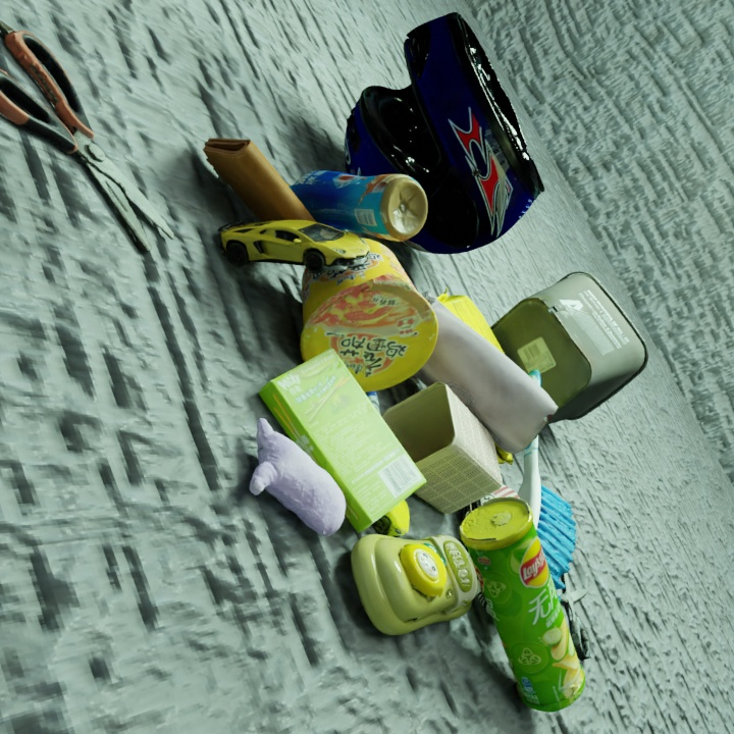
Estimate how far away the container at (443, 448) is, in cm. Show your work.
Edge pixels: (416, 392), (472, 503)
Actual span ≈ 13.3 cm
Apparent span = √((472 - 416)² + (503 - 392)²) = 124 px
Focal length ≈ 940 px
Distance from the camera = focal length · actual span / apparent span = 940 · 13.3 / 124 = 100.8 cm
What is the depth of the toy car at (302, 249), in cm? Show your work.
Edge pixels: (218, 238), (368, 250)
Actual span ≈ 14.5 cm
Apparent span = √((368 - 218)² + (250 - 238)²) = 150 px
Distance from the camera = focal length · actual span / apparent span = 940 · 14.5 / 150 = 90.9 cm
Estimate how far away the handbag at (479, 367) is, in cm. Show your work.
Edge pixels: (432, 302), (554, 413)
Actual span ≈ 19.1 cm
Apparent span = √((554 - 432)² + (413 - 302)²) = 165 px
Distance from the camera = focal length · actual span / apparent span = 940 · 19.1 / 165 = 108.8 cm
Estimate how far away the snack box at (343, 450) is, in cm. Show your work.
Edge pixels: (291, 369), (392, 509)
Actual span ≈ 15.8 cm
Apparent span = √((392 - 291)² + (509 - 369)²) = 173 px
Distance from the camera = focal length · actual span / apparent span = 940 · 15.8 / 173 = 85.8 cm
